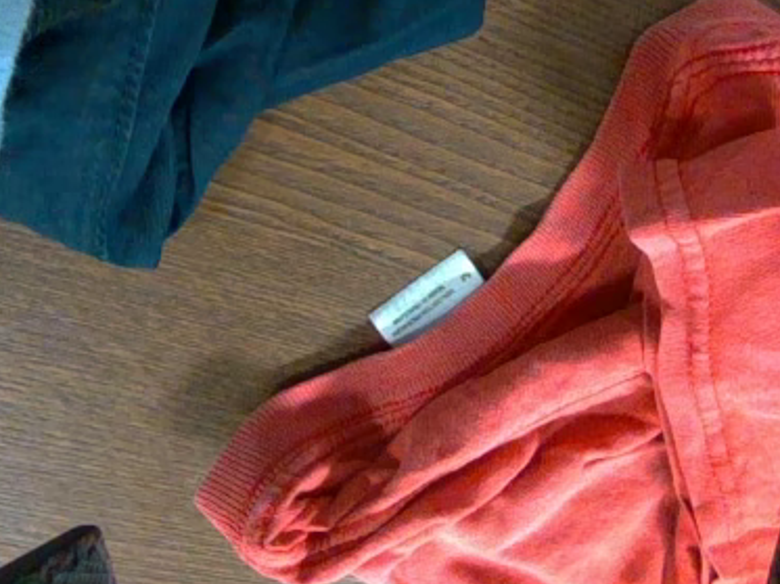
Q1. After turning this image 90 degrees to the left, is the dark blue garment @ 233,24 in the top or bottom half?
A1. Bottom

Q2. Suppose the planner mirrors the frame horizontally. Which side, right or left, holds the dark blue garment @ 233,24?
A2. Right

